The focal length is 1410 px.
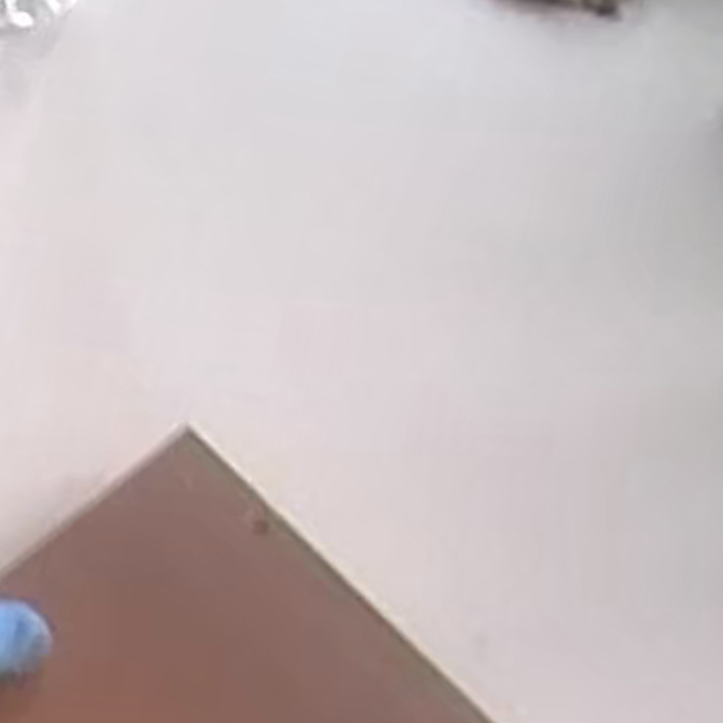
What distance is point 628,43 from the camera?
0.76 metres

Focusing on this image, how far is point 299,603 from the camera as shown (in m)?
0.52

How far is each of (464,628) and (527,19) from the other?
355mm

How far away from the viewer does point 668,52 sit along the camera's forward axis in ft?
2.49

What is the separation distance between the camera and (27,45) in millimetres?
703

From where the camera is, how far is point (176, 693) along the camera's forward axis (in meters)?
0.50

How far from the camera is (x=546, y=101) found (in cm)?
72.9

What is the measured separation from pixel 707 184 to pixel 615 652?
0.25m

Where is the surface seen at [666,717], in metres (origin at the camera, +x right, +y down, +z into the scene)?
(0.115, 0.135, 0.561)

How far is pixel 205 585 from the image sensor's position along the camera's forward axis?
52.0 cm

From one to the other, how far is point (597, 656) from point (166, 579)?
0.571 feet

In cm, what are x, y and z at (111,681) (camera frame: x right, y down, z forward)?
(-8.7, 11.1, 49.7)

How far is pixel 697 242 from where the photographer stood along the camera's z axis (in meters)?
0.69

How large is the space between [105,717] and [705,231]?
0.38m

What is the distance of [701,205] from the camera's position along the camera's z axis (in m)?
0.70

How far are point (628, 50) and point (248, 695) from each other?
1.397ft

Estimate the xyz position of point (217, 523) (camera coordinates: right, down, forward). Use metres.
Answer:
(-0.054, 0.060, 0.533)
